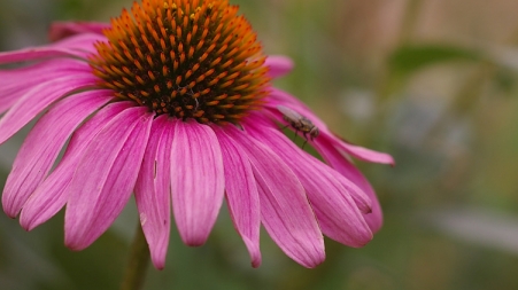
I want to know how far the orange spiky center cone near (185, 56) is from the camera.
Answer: That's 20.2 cm.
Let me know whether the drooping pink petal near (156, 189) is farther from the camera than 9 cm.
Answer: Yes.
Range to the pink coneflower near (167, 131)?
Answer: Approximately 18.3 cm.
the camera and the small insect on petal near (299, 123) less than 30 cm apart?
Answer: Yes.
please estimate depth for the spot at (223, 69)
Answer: About 20.5 cm from the camera.
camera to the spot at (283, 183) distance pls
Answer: Approximately 17.5 cm.
